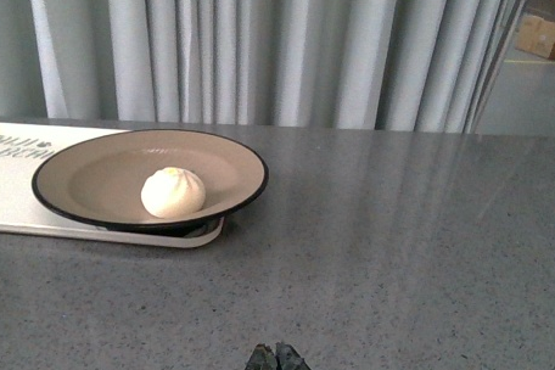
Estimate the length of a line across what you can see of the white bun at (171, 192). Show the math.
Physical size: about 5.7 cm
Edges: (141, 192), (205, 192)
Apparent size = 205 - 141 = 64 px
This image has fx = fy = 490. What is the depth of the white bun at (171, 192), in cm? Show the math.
Depth = focal length * physical size / apparent size = 490 * 5.7 / 64 = 43.6 cm
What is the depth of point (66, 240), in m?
0.446
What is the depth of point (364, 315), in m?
0.369
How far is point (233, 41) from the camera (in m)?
0.671
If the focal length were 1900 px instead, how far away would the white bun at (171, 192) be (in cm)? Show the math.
Depth = focal length * physical size / apparent size = 1900 * 5.7 / 64 = 169.2 cm
